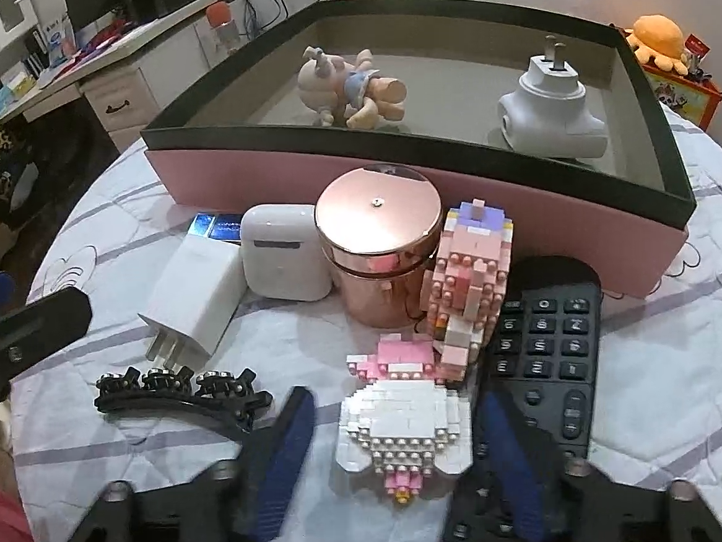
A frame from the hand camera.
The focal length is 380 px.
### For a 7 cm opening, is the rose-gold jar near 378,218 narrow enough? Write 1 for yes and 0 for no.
1

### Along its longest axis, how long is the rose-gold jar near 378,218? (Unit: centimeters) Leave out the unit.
6.5

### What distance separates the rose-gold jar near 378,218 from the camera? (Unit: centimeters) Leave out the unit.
12.8

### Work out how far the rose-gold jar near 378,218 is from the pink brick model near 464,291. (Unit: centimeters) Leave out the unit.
3.9

